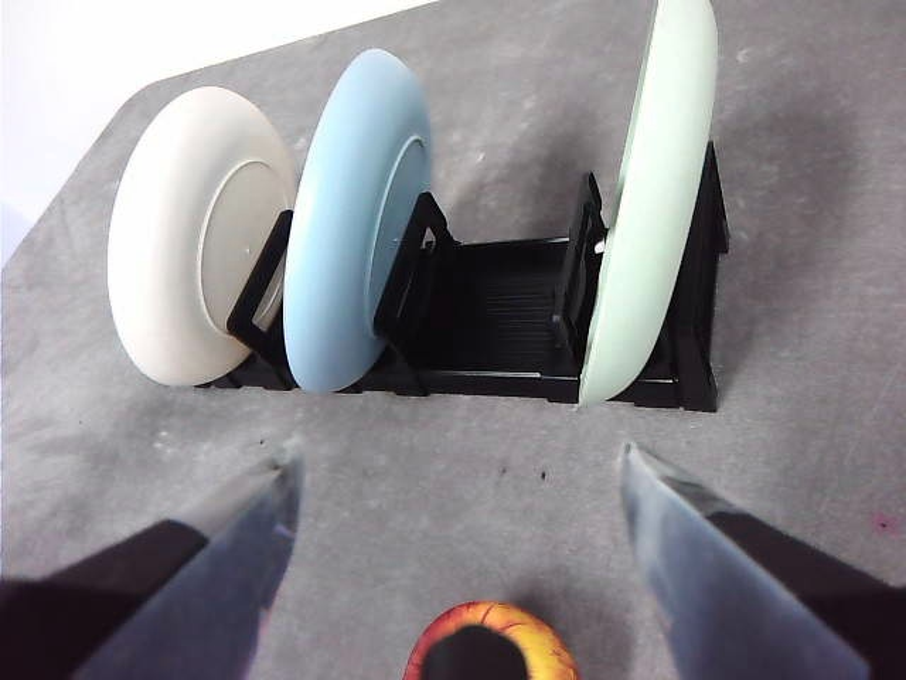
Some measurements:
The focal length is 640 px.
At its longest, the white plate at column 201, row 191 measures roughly 19 cm.
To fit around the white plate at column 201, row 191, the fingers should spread 10 cm.
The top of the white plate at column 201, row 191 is 18 cm above the table.
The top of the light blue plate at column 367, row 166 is 19 cm above the table.
